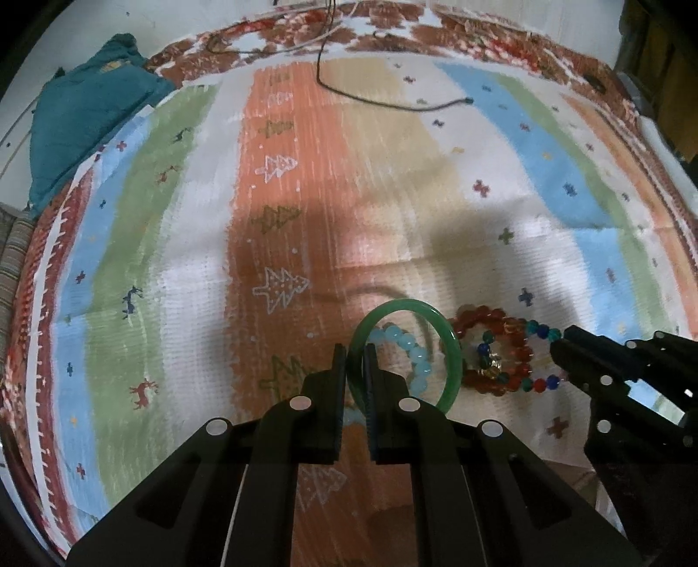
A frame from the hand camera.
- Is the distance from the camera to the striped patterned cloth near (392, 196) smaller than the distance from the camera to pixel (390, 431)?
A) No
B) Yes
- A)
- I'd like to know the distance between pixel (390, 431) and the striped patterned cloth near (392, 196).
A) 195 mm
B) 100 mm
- A)
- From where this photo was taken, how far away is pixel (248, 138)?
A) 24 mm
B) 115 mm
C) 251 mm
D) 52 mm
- C)
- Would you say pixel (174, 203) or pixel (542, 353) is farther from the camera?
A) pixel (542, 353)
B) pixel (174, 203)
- B)
